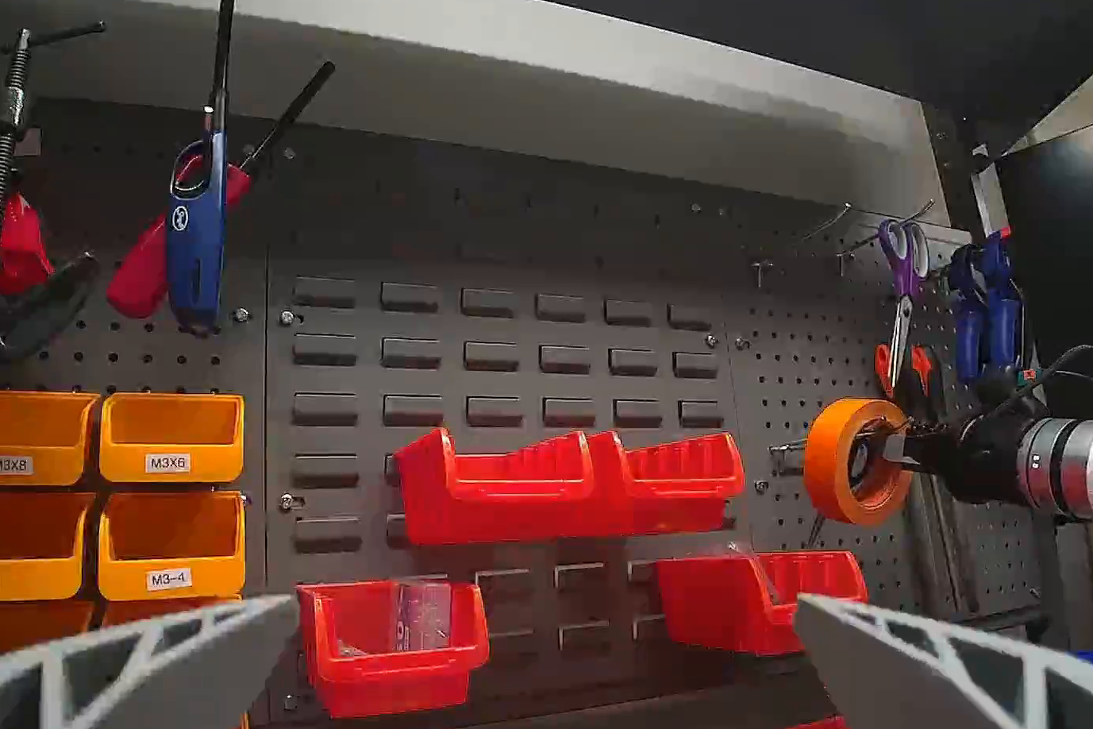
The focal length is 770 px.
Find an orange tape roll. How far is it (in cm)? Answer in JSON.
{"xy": [851, 486], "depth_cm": 72.7}
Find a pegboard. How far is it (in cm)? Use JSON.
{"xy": [413, 283], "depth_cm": 68.1}
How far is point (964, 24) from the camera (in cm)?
83.3
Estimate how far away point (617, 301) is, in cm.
76.1
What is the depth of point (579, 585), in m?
0.678
